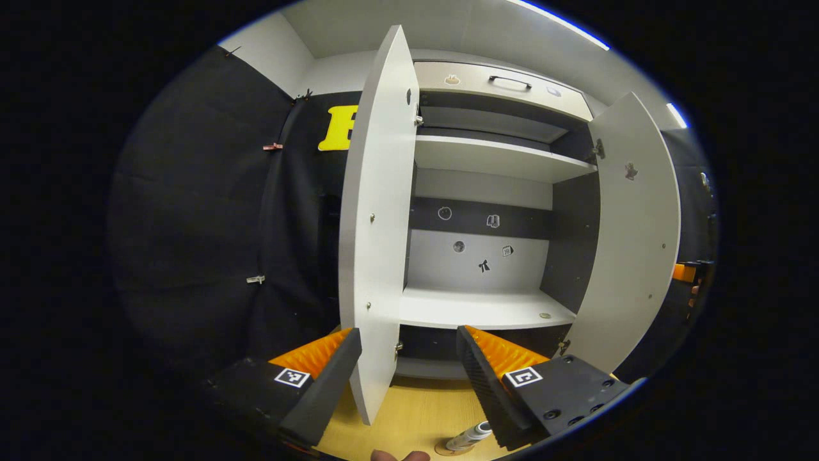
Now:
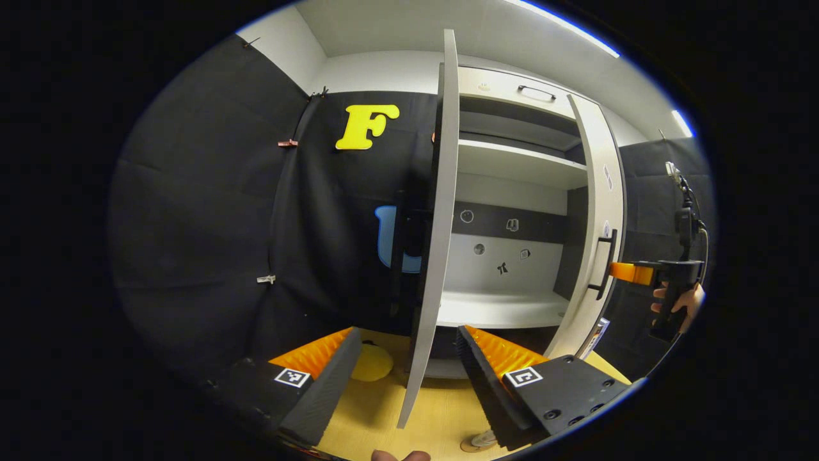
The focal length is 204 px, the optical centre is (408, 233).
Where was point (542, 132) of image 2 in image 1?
[521, 124]
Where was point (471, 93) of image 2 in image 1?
[436, 87]
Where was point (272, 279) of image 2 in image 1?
[261, 279]
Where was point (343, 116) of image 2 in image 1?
[326, 118]
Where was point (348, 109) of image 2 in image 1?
[330, 110]
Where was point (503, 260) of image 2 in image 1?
[484, 257]
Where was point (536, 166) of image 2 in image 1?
[512, 159]
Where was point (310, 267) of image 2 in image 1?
[297, 268]
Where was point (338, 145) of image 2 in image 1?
[320, 146]
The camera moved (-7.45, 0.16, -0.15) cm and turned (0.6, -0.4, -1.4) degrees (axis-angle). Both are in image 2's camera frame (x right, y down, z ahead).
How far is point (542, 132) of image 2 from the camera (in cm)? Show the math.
Same point in image 1: (521, 124)
Lens distortion: too large to triangulate
Estimated depth ≈ 50.0 cm
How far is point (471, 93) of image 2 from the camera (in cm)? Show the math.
Same point in image 1: (436, 87)
Lens distortion: too large to triangulate
Estimated depth ≈ 38.7 cm
